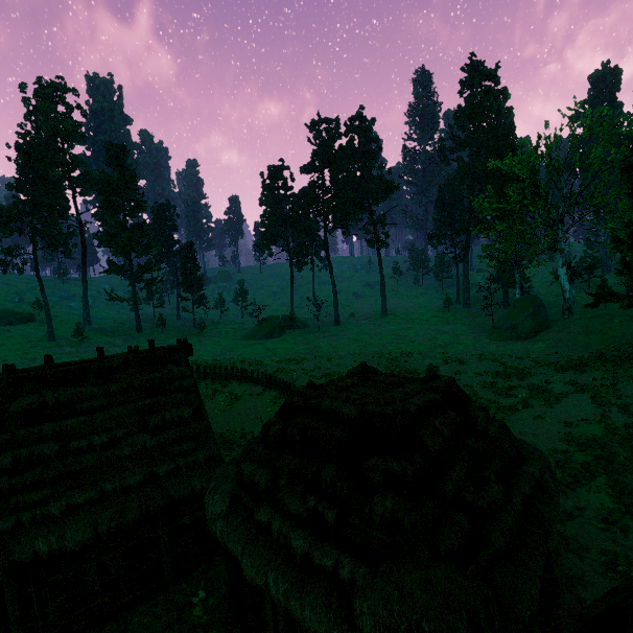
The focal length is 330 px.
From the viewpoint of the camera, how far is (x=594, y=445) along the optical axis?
15.9 meters

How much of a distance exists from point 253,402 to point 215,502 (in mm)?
18228

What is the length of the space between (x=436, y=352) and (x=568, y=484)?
79.0 feet

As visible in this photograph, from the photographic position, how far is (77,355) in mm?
45396

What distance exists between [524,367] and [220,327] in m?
51.5

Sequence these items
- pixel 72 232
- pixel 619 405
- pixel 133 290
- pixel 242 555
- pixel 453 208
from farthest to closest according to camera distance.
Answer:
1. pixel 453 208
2. pixel 133 290
3. pixel 72 232
4. pixel 619 405
5. pixel 242 555

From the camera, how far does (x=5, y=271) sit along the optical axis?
4823 cm

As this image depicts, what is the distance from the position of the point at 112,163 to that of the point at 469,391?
6394 cm

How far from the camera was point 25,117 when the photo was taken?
5296 cm

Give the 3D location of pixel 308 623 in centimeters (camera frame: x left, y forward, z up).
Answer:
(13, 575, -524)

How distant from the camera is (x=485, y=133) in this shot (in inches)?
2140

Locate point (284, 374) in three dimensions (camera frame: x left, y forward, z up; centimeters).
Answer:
(285, 3005, -521)

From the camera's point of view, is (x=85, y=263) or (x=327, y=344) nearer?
(x=327, y=344)

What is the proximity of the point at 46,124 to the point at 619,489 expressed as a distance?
78635 millimetres

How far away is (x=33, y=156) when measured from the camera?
49.4 metres

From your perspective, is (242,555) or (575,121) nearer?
(242,555)

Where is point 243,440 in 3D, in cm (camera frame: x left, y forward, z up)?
(492, 2268, -840)

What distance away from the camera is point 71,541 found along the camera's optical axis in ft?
32.3

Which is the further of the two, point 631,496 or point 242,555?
point 631,496

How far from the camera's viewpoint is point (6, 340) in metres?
49.3

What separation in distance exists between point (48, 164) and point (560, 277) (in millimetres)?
74658

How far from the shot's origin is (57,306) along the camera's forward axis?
70.5 metres

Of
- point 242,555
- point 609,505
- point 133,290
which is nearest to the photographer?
point 242,555
